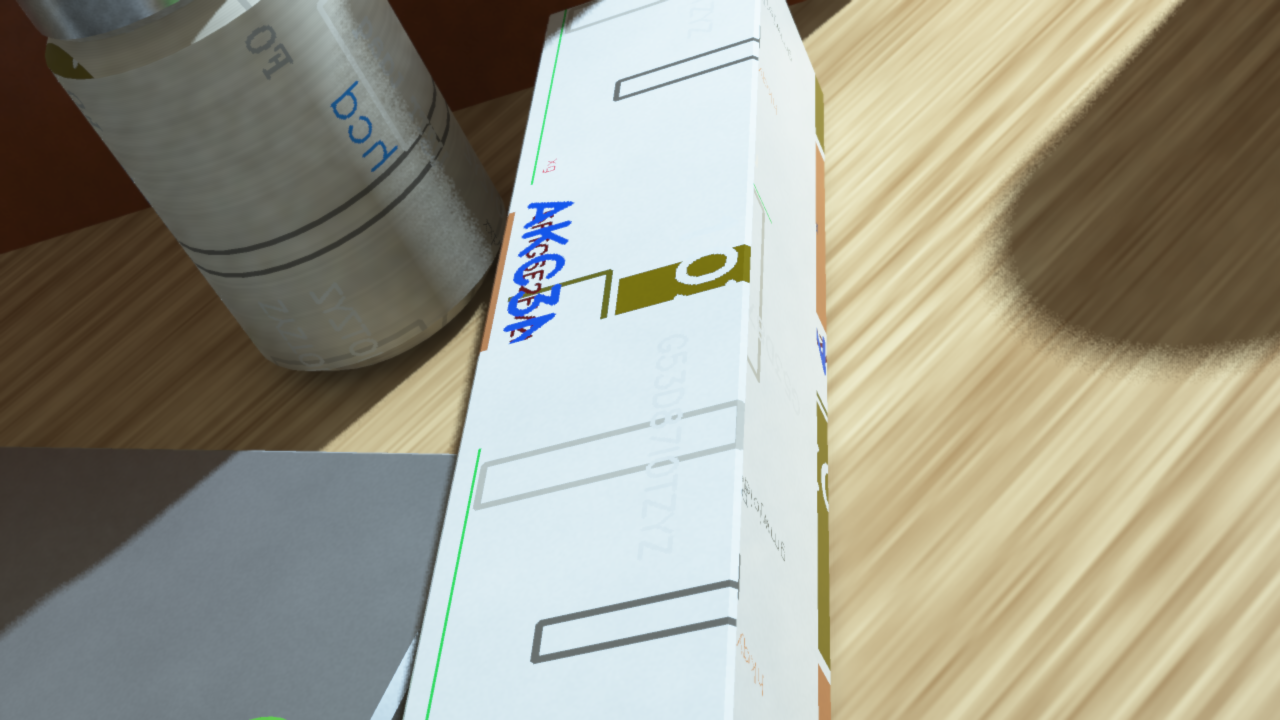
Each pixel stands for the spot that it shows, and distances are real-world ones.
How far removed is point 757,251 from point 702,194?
0.056 ft

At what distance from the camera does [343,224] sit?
32.7cm

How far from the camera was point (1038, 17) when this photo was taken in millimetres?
349

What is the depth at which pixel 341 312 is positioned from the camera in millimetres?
338

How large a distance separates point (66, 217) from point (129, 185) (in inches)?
0.89

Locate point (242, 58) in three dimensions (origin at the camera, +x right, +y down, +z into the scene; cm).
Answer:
(-7.0, -5.3, 30.4)

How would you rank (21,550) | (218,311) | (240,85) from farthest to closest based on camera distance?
(218,311) → (21,550) → (240,85)

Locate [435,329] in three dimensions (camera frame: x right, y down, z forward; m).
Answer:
(-0.042, -0.006, 0.352)

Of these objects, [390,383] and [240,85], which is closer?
[240,85]

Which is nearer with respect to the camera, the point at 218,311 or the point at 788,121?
the point at 788,121

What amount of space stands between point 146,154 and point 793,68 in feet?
0.41

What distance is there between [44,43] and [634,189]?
0.644 feet

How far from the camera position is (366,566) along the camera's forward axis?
0.952ft

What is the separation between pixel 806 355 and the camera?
0.935ft

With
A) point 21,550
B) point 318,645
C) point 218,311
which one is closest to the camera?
point 318,645

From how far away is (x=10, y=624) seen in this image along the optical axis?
31.9 cm

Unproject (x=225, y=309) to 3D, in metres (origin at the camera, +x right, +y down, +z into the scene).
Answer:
(-0.095, -0.012, 0.395)

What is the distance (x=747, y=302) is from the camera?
0.26 metres

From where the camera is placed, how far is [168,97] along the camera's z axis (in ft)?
1.00

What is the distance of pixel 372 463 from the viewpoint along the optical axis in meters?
0.31

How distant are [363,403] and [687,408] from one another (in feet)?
0.39

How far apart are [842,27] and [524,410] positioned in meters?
0.15

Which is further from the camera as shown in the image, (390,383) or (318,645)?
(390,383)
